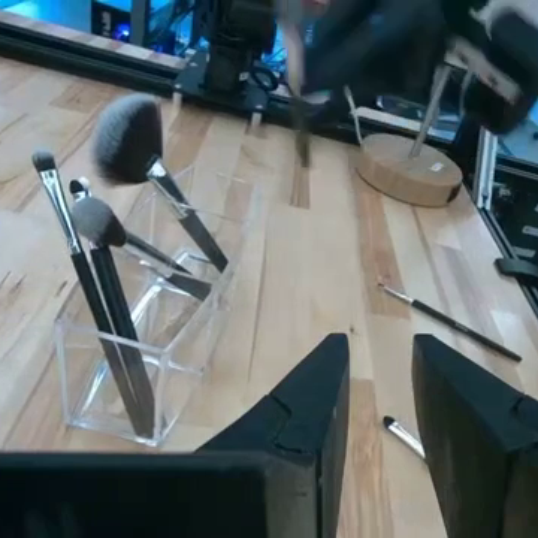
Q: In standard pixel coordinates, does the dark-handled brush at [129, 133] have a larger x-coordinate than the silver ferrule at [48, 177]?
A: yes
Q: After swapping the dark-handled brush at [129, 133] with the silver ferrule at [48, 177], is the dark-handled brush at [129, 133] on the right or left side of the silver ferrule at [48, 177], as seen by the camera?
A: left
